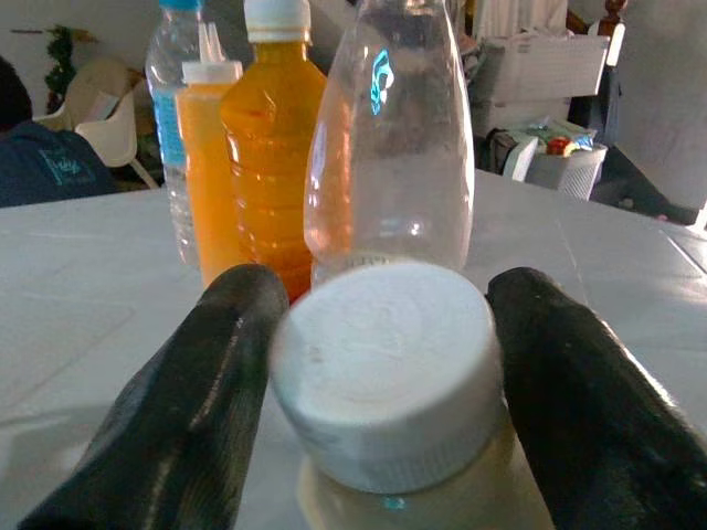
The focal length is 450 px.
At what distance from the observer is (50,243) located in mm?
461

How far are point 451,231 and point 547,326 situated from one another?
95mm

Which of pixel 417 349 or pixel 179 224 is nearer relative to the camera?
pixel 417 349

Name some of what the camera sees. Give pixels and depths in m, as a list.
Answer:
- white screw cap [387,371]: 0.071 m

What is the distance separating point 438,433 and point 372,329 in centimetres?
2.1

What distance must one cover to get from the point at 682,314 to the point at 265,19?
1.167ft

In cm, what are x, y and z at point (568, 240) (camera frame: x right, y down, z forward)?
(23.2, -2.0, 47.1)

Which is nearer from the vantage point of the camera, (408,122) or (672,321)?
(408,122)

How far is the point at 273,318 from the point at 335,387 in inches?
0.93

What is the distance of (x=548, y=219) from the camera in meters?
0.53

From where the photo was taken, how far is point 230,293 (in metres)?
0.08

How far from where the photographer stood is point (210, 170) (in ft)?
0.98

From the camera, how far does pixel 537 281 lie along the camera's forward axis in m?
0.09

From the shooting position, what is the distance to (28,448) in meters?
0.22

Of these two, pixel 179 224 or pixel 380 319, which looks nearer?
pixel 380 319

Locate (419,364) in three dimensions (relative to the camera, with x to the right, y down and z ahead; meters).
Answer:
(0.011, 0.017, 0.070)

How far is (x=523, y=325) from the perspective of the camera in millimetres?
79

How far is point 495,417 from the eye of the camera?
0.07m
